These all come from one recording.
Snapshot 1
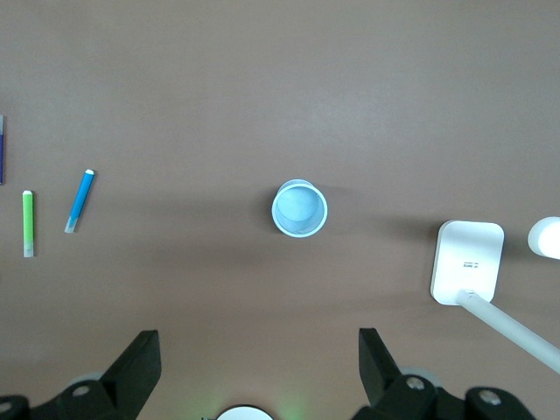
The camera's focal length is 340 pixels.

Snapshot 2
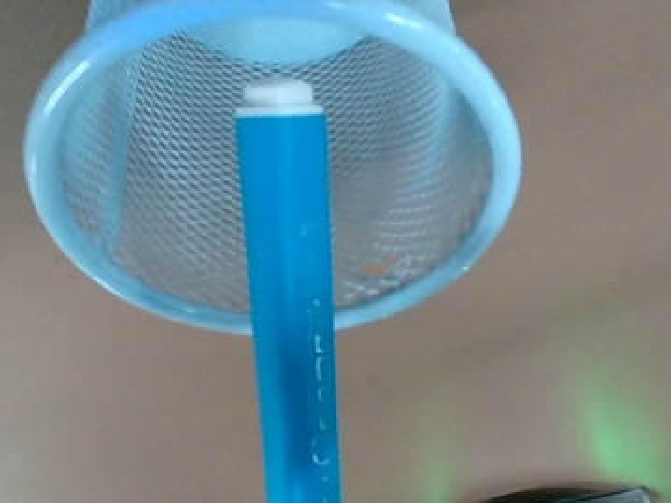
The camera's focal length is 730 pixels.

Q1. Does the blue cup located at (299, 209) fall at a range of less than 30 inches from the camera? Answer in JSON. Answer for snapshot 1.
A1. {"value": true}

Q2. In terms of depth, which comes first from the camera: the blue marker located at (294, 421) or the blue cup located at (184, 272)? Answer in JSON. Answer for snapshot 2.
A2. {"value": "blue marker"}

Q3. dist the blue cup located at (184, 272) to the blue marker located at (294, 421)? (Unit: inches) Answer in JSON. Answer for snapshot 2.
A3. {"value_in": 2.0}

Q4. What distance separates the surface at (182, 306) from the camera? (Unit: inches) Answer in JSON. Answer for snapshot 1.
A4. {"value_in": 27.1}

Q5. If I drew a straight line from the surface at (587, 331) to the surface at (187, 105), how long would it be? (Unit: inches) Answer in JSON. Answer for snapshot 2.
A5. {"value_in": 9.6}

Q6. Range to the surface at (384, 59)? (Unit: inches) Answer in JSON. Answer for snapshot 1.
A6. {"value_in": 23.7}

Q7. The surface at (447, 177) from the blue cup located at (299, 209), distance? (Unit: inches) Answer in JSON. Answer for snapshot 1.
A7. {"value_in": 11.3}

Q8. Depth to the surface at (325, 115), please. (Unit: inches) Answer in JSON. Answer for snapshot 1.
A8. {"value_in": 24.5}

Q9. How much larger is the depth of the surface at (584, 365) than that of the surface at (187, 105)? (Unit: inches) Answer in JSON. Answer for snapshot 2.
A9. {"value_in": 7.5}

